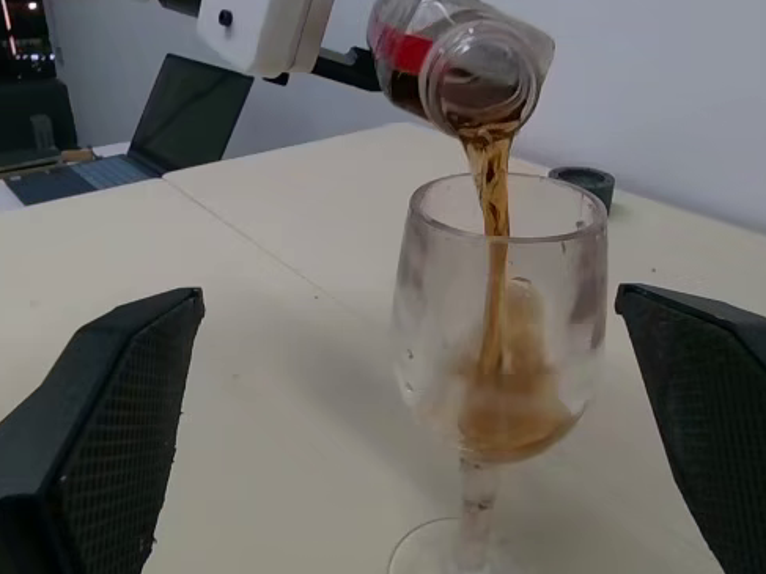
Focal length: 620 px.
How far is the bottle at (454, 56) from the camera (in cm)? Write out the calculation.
Physical size ≈ 4.1 cm
Opposite edges: (424, 117), (481, 3)
Size in pixels = √((481 − 424)² + (117 − 3)²) = 127 px
Distance = focal length × physical size / size in pixels = 620 × 4.1 / 127 = 20.0 cm
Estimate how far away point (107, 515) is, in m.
0.065
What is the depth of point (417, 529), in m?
0.283
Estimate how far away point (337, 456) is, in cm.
31.4
